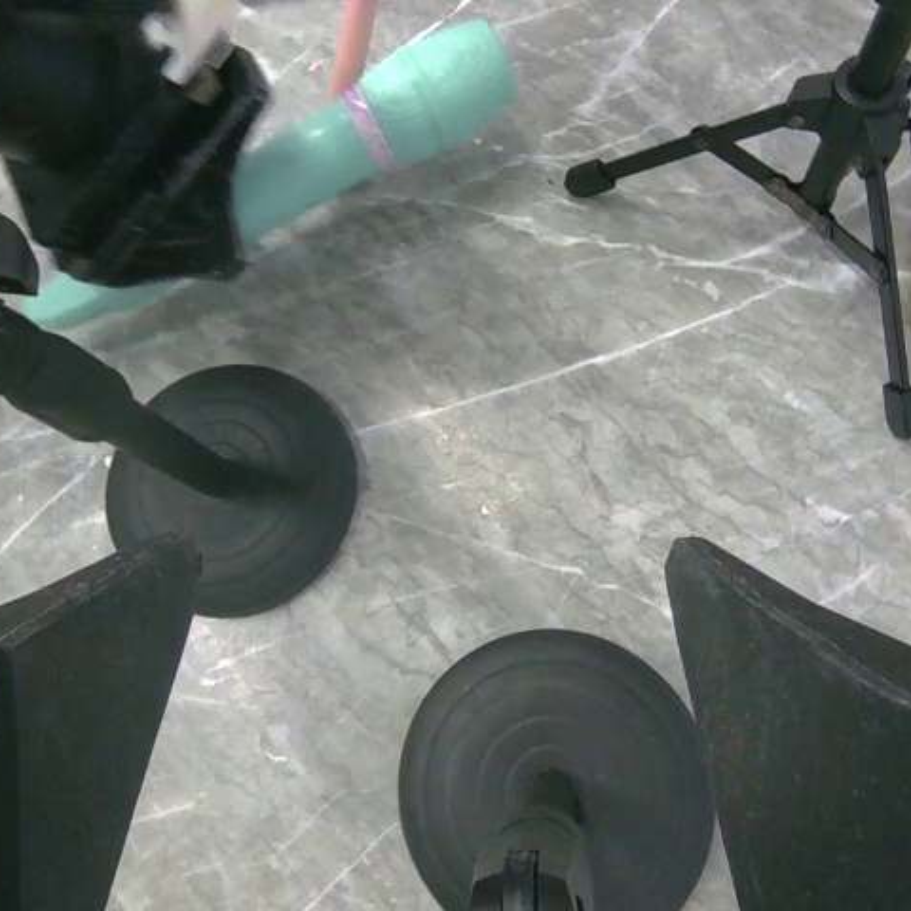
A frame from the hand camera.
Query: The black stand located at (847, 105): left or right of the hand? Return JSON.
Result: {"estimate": "right"}
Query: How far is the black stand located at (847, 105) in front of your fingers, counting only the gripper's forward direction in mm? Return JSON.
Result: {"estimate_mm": 184}
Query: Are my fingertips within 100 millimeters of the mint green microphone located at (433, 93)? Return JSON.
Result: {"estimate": false}
